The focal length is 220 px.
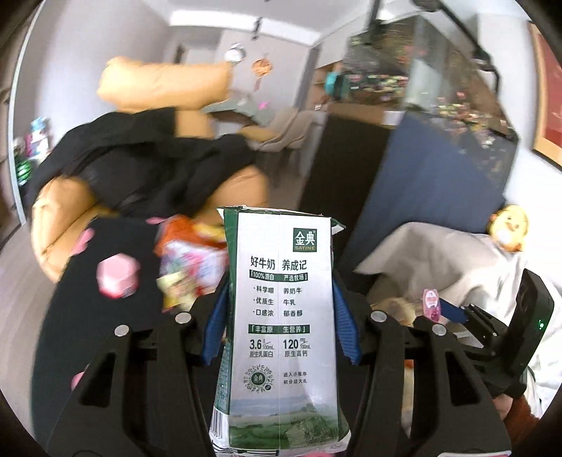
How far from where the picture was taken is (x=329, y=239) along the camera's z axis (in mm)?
119

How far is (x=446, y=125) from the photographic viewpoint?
1.581ft

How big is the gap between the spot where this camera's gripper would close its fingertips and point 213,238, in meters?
0.288

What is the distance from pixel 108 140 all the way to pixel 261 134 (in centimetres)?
186.1

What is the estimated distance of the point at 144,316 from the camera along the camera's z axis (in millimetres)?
257

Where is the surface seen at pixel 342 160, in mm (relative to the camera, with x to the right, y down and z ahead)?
(206, -207, 661)

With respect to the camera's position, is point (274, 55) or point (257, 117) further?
point (274, 55)

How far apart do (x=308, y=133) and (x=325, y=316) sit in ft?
9.755

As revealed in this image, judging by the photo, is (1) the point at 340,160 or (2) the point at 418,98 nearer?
(2) the point at 418,98

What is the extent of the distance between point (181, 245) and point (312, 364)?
0.302 meters

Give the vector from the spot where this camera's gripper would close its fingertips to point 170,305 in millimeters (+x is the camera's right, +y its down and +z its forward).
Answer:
(-168, 90, 157)

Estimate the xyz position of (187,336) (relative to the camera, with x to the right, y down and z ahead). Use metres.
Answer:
(-0.035, 0.043, 0.070)

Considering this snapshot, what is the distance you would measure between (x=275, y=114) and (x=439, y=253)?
2.307 m

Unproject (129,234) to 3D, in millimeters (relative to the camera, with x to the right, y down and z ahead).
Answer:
(-319, 22, 382)

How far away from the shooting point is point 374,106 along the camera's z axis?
504 millimetres

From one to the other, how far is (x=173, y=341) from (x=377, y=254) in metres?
0.628

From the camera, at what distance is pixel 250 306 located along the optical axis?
0.098 m

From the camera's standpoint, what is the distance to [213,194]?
59.8 centimetres

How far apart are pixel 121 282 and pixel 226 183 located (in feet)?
1.299

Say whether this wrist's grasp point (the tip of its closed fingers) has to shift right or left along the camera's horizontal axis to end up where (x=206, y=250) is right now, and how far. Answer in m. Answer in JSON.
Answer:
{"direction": "left", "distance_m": 0.112}

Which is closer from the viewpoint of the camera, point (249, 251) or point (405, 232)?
point (249, 251)

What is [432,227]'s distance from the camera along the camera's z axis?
0.516m

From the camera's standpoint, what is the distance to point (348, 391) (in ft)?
0.803

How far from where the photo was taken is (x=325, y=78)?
2.860 m

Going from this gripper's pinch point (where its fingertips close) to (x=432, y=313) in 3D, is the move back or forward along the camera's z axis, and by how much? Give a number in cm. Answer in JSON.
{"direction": "forward", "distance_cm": 4.0}

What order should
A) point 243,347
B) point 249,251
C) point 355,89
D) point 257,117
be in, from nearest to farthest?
point 243,347 → point 249,251 → point 355,89 → point 257,117

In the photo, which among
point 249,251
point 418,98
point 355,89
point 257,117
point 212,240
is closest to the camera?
point 249,251
